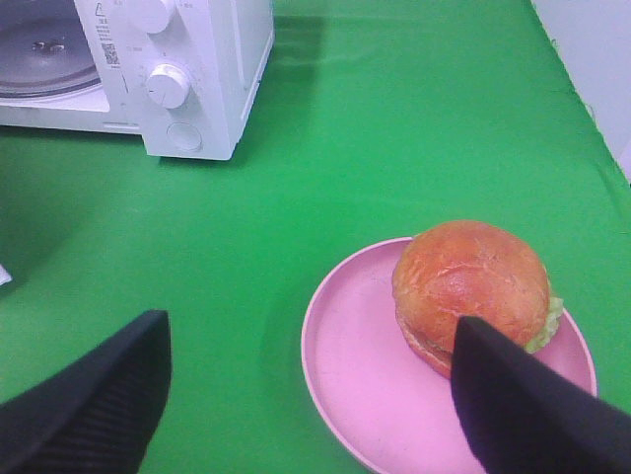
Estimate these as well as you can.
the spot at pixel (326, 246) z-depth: 471 mm
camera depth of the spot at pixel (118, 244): 474 mm
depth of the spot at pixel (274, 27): 781 mm
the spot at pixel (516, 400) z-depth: 92 mm
